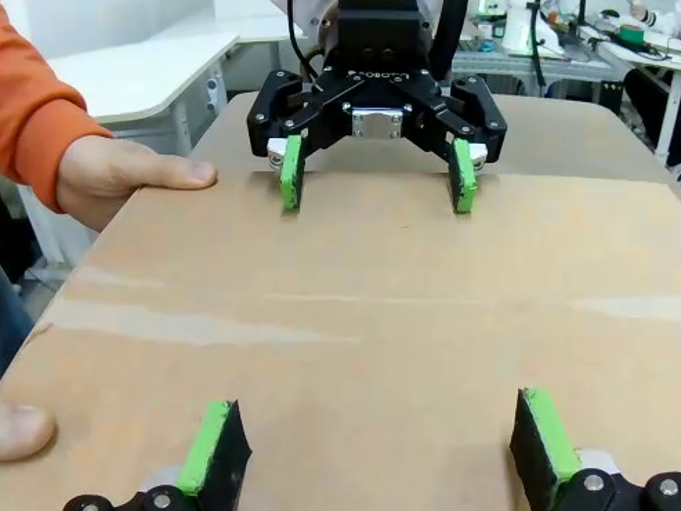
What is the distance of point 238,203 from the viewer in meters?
0.274

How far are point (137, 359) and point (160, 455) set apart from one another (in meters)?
0.046

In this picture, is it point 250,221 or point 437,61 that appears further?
point 437,61

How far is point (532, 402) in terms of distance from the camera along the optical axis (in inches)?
4.86

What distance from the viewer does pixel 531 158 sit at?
0.542 meters

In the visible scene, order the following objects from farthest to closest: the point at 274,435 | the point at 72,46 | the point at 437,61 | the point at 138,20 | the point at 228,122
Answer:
1. the point at 138,20
2. the point at 72,46
3. the point at 228,122
4. the point at 437,61
5. the point at 274,435

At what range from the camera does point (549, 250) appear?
0.234 metres

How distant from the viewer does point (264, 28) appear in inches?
64.10

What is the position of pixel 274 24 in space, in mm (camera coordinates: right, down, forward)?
(-240, -836, 1670)

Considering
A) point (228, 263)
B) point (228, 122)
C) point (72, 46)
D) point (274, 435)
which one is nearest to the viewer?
point (274, 435)

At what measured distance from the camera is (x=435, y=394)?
0.544 feet

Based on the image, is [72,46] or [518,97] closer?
[518,97]

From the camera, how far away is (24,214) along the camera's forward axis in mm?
1879

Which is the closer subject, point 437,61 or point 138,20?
point 437,61

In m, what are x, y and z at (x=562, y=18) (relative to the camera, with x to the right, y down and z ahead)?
(0.959, -1.021, 1.848)

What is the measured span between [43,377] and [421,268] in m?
0.171

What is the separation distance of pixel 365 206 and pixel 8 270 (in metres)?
1.978

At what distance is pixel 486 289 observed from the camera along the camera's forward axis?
0.697 feet

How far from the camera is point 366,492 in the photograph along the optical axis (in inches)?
5.35

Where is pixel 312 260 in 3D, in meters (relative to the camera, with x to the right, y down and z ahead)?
(-0.013, 0.002, 0.231)

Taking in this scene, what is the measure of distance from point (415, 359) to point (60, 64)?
133.1 cm

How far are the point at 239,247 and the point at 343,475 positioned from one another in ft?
0.431

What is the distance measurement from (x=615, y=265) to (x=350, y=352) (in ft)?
0.457
